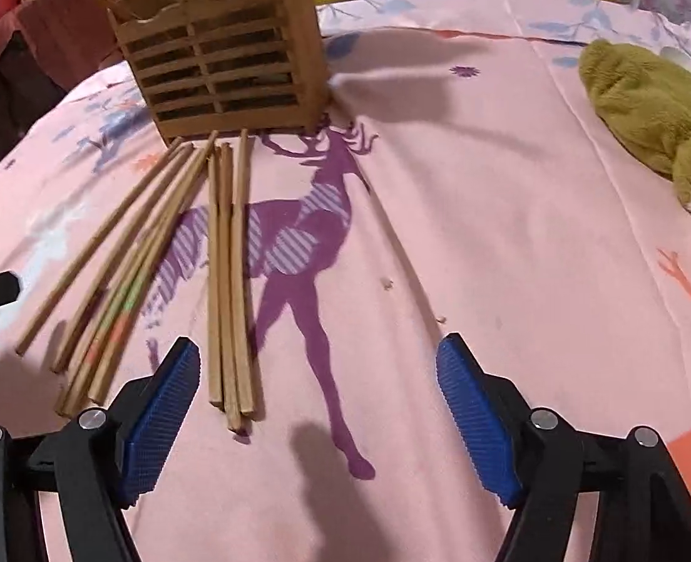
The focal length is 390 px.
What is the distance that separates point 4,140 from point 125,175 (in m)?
2.122

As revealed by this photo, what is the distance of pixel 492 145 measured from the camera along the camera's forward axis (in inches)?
8.68

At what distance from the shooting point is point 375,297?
0.172 m

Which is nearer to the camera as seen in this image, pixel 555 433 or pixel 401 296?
pixel 555 433

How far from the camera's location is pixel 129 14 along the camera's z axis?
20.5cm

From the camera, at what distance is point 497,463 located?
2.86 inches

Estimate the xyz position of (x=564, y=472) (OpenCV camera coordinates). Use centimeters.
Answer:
(4.3, 3.8, 5.9)

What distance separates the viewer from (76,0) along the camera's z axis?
1.114 metres

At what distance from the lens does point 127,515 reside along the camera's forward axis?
0.408ft

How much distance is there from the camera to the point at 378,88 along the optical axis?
0.284 m

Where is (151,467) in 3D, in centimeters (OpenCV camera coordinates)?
(-4.3, 4.4, 7.3)

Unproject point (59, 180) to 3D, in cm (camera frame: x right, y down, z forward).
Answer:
(-28.5, -9.3, 29.7)

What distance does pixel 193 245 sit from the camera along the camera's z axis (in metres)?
0.213

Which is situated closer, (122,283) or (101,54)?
(122,283)

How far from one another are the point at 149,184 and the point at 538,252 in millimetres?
266

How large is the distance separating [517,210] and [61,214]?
0.343 m

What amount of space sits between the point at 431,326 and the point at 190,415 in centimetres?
11.0

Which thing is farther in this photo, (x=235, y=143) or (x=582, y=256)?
(x=235, y=143)

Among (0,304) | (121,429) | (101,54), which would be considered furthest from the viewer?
(101,54)

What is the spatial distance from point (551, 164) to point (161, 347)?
0.242 m

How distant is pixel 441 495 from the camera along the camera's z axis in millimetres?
119

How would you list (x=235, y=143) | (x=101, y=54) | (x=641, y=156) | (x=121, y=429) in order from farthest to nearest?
(x=101, y=54)
(x=235, y=143)
(x=641, y=156)
(x=121, y=429)

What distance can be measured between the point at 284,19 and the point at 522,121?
17.5 centimetres
